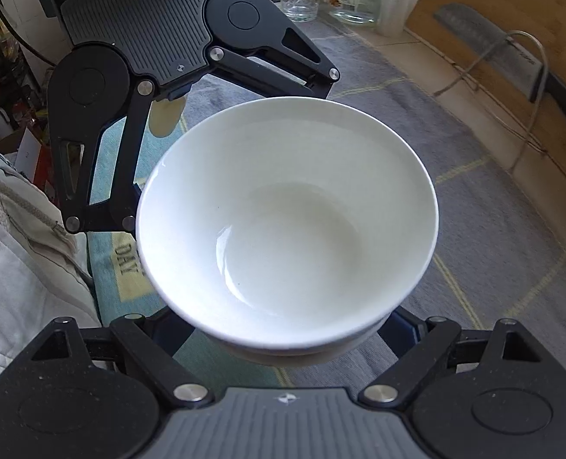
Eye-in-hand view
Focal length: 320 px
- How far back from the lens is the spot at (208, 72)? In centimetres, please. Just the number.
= 14.0
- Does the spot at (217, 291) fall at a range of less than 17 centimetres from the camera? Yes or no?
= yes
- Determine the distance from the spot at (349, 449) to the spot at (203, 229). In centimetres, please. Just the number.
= 10.8
